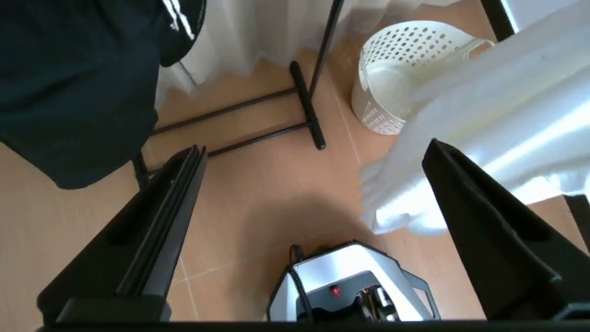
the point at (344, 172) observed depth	1.31 m
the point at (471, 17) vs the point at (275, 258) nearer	The point at (275, 258)
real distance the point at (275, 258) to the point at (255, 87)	0.75 m
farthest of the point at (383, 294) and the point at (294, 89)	The point at (294, 89)
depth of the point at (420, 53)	1.24 m
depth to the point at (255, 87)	1.35 m
